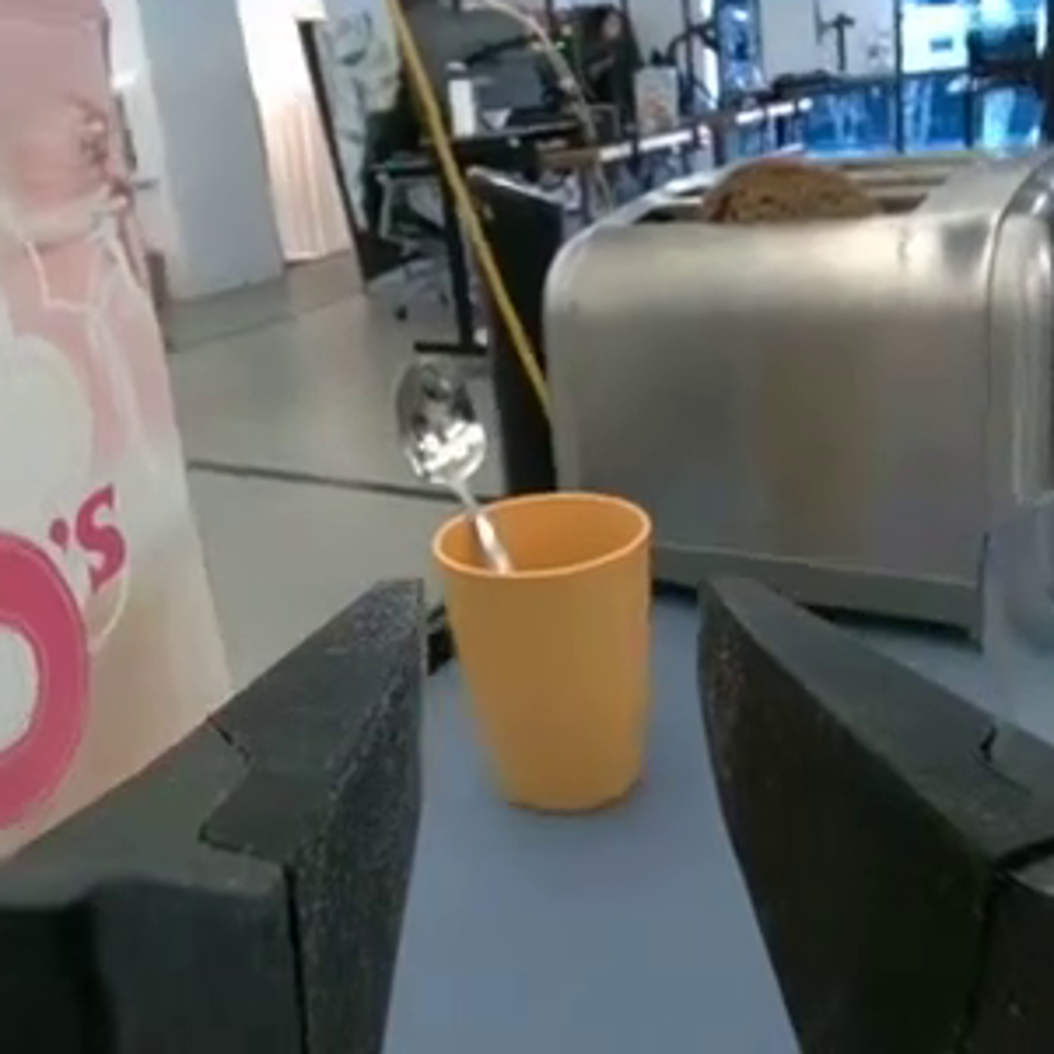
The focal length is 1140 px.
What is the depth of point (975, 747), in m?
0.069
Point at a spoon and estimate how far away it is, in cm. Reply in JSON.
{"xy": [456, 477], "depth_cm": 45.4}
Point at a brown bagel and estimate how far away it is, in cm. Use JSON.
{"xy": [786, 190], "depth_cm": 54.3}
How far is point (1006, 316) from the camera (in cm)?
46.5
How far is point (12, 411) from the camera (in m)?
0.179
